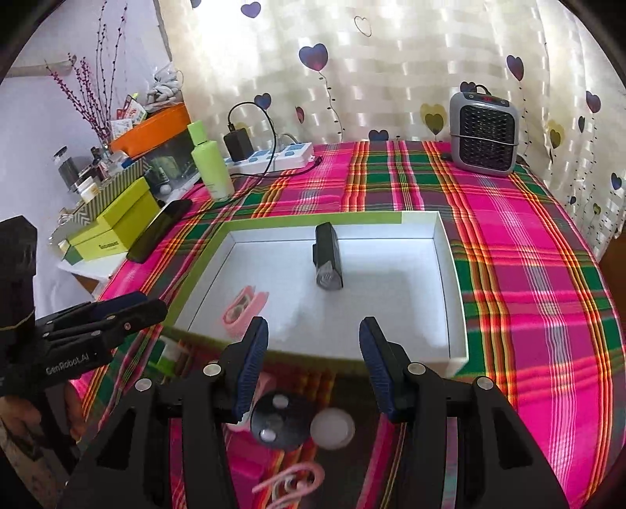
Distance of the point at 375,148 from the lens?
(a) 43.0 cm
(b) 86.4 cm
(a) 43.0 cm

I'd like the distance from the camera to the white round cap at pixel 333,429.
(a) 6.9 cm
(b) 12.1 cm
(b) 12.1 cm

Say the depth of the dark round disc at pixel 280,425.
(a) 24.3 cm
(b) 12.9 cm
(b) 12.9 cm

